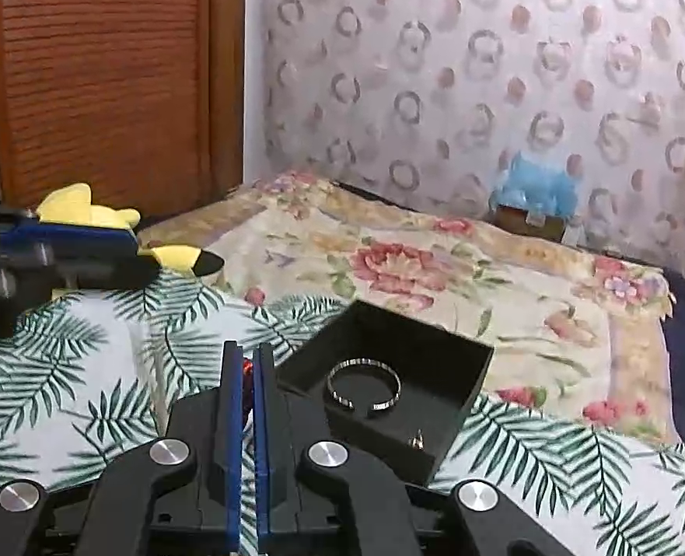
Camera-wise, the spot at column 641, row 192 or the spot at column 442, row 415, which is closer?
spot at column 442, row 415

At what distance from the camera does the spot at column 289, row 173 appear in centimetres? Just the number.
162.9

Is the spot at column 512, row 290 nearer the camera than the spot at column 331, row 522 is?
no

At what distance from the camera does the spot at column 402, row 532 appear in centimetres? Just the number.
6.6

